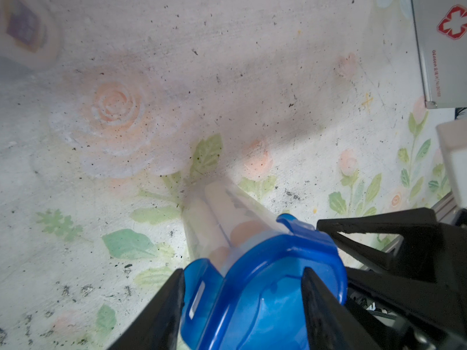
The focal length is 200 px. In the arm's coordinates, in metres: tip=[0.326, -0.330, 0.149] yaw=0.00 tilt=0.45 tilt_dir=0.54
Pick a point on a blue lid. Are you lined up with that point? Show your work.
Blue lid: pixel (242, 311)
Where the gripper would land: (245, 280)
Gap right in the picture ≈ -0.005 m
Gap up in the picture ≈ -0.007 m
Picture right, in the arm's axes = (cos(yaw), sin(yaw)) = (cos(0.00), sin(0.00)) = (1.000, 0.000)
Picture up, in the arm's axes = (-sin(yaw), cos(yaw)) = (0.000, 1.000)
Move = gap right × picture right + gap up × picture up = -0.005 × (1.000, 0.000) + (-0.007) × (0.000, 1.000) = (-0.005, -0.007) m
Target = tip + move = (0.326, -0.330) + (-0.005, -0.007) = (0.321, -0.337) m
Length of the move = √((-0.005)² + (-0.007)²) = 0.009 m
Lined up (within 0.02 m)? 0.009 < 0.02, so yes
